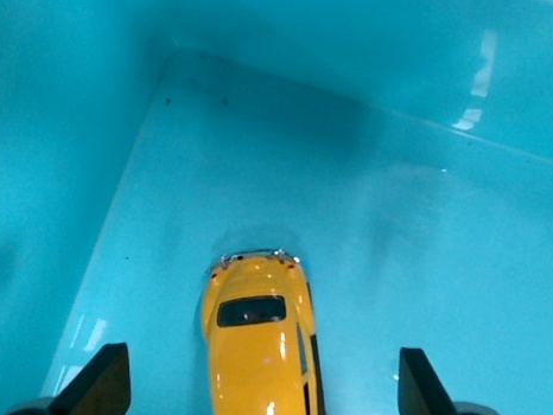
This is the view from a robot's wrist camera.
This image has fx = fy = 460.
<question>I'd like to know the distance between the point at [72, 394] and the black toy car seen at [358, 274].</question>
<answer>no black toy car in view</answer>
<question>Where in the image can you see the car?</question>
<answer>[264, 371]</answer>
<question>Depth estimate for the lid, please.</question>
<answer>not in view</answer>
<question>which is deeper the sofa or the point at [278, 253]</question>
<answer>sofa not visible</answer>
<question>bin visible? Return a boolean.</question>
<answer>true</answer>
